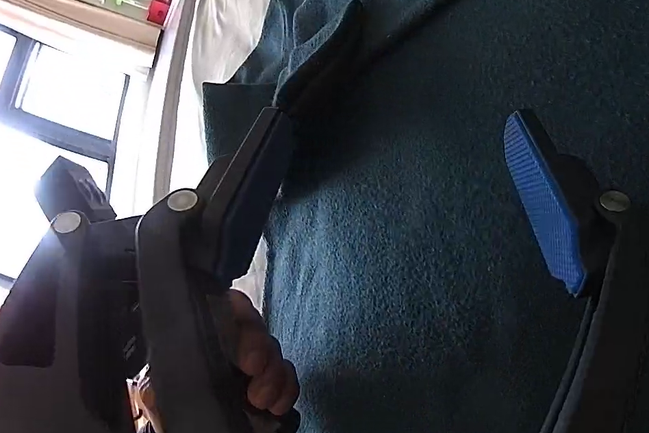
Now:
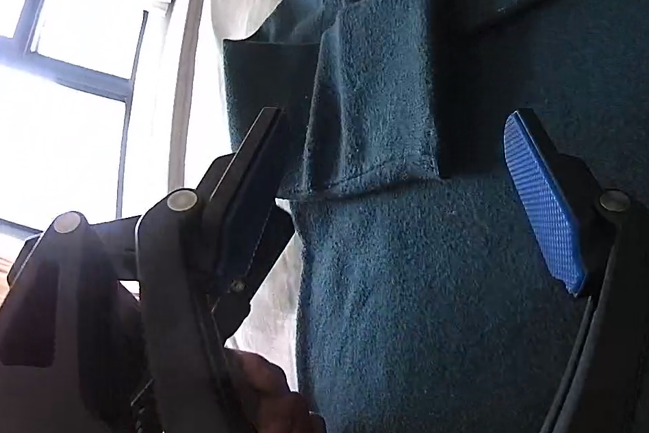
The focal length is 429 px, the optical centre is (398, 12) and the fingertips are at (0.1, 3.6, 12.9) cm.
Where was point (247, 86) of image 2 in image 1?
[221, 117]
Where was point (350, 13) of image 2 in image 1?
[298, 51]
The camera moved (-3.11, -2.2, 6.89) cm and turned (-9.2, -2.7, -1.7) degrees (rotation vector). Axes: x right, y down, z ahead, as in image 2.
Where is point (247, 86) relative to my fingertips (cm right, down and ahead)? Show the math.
Same point in image 1: (221, 117)
Lens distortion: too large to triangulate
Estimated depth: about 32.5 cm
Right of the camera: about -12.1 cm
Down from the camera: about 5.9 cm
Offset = (right, down, depth) - fingertips = (-12.1, 5.9, 32.5) - (0.1, 3.6, 12.9) = (-12.2, 2.3, 19.6) cm
Between the fingers? no
